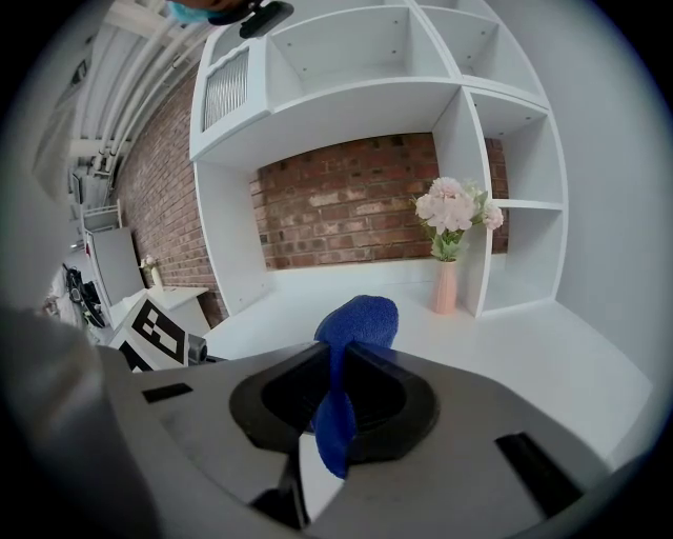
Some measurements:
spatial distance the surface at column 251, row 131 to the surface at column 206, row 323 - 111.7 centimeters
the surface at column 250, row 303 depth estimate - 54.5 centimeters
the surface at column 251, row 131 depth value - 30.0 centimeters
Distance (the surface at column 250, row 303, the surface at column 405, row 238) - 63.2 centimeters
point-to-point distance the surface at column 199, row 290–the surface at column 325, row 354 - 117.1 centimeters
